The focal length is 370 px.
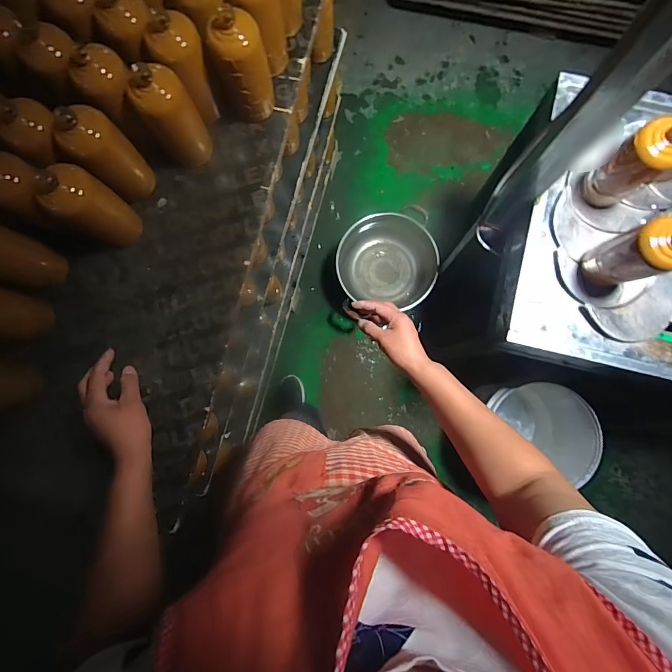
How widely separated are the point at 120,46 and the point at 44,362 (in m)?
0.539

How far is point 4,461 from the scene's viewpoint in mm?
605

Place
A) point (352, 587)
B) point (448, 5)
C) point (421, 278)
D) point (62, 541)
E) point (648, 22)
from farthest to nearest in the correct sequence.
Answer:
point (448, 5) > point (421, 278) > point (62, 541) > point (648, 22) > point (352, 587)

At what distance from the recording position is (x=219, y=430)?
857 mm

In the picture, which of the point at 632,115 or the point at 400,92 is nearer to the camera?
the point at 632,115

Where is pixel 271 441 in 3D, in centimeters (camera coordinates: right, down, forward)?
(-11.6, 18.9, 66.6)

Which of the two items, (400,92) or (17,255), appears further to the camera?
(400,92)

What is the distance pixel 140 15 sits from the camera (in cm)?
56.9

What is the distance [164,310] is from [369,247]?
0.820 m

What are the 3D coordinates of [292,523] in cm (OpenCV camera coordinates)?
(-3.5, 15.2, 30.1)

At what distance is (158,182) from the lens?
699mm

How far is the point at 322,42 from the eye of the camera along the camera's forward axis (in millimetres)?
896

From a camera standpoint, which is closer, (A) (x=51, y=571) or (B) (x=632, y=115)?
(A) (x=51, y=571)

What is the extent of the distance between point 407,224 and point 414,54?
0.776m

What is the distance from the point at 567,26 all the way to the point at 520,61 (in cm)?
16.5

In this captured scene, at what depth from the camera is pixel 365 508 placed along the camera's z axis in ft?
0.928

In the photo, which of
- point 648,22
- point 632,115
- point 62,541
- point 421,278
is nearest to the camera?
point 648,22

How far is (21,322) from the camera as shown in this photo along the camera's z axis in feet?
2.060

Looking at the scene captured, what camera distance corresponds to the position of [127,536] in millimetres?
400

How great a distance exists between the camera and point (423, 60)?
1468mm

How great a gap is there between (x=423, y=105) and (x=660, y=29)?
1.246 meters

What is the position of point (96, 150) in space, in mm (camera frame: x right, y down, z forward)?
(-363, -281, 564)
